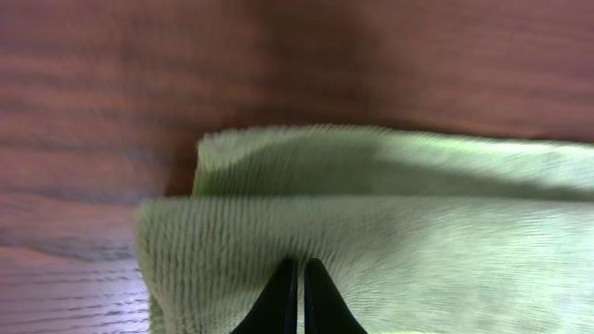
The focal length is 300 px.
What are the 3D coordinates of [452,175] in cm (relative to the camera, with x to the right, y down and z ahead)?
(6.4, 0.3, 12.6)

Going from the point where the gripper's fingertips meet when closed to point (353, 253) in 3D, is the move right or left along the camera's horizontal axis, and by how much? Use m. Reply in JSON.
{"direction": "right", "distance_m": 0.020}

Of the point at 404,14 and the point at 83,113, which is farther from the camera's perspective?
the point at 404,14

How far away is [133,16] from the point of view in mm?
103

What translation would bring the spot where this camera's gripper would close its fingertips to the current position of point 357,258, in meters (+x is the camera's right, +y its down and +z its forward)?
(0.022, -0.001, 0.015)

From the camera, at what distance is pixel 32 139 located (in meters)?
0.097

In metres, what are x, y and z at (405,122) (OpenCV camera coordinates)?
(0.044, -0.019, 0.127)

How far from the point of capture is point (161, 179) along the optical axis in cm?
10.6

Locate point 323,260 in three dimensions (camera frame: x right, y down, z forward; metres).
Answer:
(0.008, 0.033, 0.106)

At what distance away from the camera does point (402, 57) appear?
0.413ft

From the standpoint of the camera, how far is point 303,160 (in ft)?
0.360

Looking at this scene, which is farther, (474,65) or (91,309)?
(474,65)

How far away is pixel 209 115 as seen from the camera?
109 mm

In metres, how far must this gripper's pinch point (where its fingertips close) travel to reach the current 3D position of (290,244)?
0.011

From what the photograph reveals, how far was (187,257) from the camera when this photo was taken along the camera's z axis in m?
0.095

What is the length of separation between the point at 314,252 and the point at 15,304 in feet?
0.323

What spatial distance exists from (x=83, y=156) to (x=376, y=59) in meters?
0.114

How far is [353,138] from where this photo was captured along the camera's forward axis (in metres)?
0.114

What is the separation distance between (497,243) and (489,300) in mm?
26

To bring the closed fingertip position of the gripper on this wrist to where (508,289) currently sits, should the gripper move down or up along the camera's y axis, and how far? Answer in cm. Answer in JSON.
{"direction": "down", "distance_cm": 2.0}

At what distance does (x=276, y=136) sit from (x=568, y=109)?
0.147 m

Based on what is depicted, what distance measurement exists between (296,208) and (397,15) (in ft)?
0.297

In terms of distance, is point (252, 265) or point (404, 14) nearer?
point (252, 265)

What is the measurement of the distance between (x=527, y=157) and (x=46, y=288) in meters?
0.195

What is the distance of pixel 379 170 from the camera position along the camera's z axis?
11.7 cm
